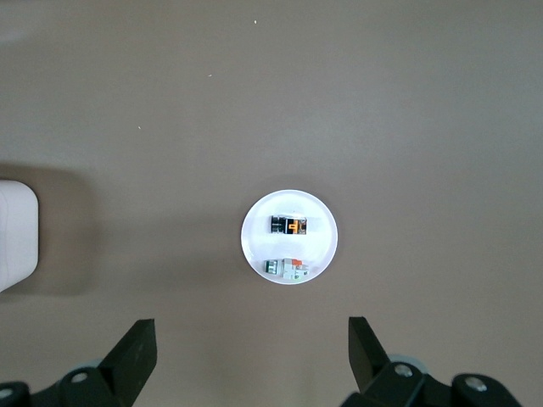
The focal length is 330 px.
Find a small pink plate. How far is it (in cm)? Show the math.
Position in the image: (318, 242)
Edges: (241, 237), (337, 237)
Size in the image = 337 - 241 = 96 px
Physical size ≈ 18.6 cm
Depth = focal length × physical size / size in the image = 330 × 18.6 / 96 = 63.9 cm
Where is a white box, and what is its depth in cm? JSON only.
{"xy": [13, 233], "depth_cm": 55.2}
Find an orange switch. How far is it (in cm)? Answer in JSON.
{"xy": [288, 224], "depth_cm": 61.8}
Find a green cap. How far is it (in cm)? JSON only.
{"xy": [284, 268], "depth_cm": 63.0}
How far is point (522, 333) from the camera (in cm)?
66.4
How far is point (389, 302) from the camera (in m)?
0.66
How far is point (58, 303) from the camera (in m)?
0.66
